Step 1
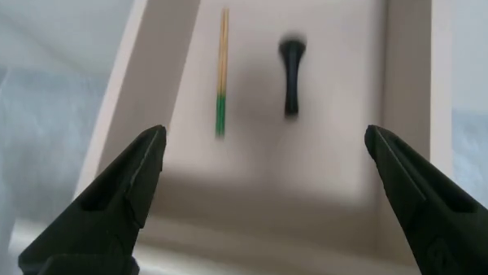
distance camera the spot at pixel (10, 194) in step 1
94.1 centimeters
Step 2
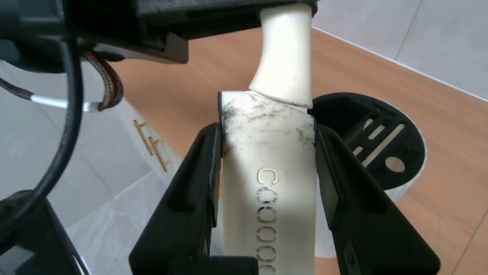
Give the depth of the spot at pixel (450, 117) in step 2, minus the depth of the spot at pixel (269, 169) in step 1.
18.0 centimeters
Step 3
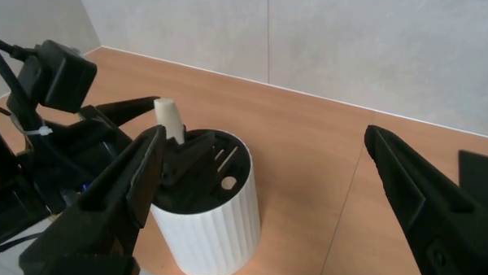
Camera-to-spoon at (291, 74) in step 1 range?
44.3 centimeters
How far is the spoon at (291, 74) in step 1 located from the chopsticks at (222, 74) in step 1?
11.9 centimeters
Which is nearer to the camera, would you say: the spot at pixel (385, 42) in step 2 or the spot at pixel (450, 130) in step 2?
The spot at pixel (450, 130) in step 2
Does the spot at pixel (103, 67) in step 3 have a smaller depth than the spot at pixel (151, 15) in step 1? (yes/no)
No
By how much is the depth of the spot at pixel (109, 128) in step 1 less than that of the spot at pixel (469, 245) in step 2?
11.4 centimeters
